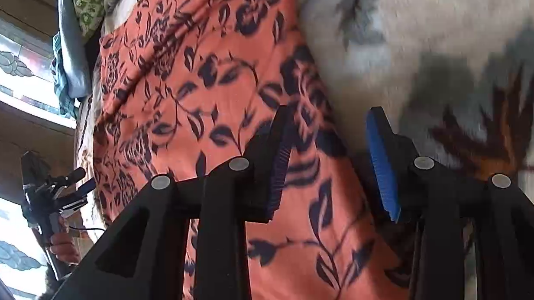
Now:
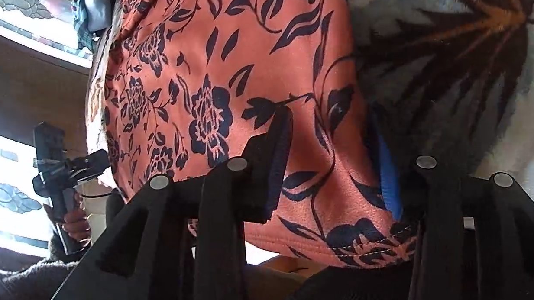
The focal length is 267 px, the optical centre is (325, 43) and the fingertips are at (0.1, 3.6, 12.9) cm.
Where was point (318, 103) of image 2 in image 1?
[330, 254]
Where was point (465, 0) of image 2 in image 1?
[458, 153]
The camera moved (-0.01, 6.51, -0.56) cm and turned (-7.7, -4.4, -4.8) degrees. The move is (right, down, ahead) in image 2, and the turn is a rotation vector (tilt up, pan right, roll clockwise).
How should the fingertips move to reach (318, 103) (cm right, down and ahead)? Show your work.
Match in image 1: (330, 254)
Lens distortion: too large to triangulate
Depth ~ 11.7 cm
Right of the camera = (x - centre x) * depth / focal length = (318 - 325) * 11.7 / 267 = -0.3 cm
Down from the camera = (y - centre y) * depth / focal length = (103 - 43) * 11.7 / 267 = 2.6 cm
Offset = (right, down, depth) - fingertips = (-0.3, 2.6, 11.7) - (0.1, 3.6, 12.9) = (-0.4, -1.0, -1.2) cm
Between the fingers? maybe
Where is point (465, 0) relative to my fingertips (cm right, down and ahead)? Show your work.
Match in image 1: (458, 153)
Lens distortion: too large to triangulate
Depth ~ 11.7 cm
Right of the camera ~ 6.9 cm
Down from the camera ~ -2.1 cm
Offset = (right, down, depth) - fingertips = (6.9, -2.1, 11.7) - (0.1, 3.6, 12.9) = (6.8, -5.7, -1.2) cm
Between the fingers? no
